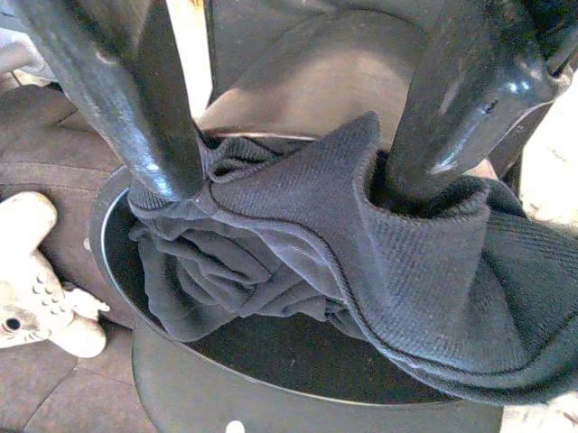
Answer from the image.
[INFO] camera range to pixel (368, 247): 8.2cm
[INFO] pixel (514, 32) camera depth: 5.3cm
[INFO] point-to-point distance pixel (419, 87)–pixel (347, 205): 2.9cm
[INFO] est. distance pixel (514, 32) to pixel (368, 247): 4.7cm
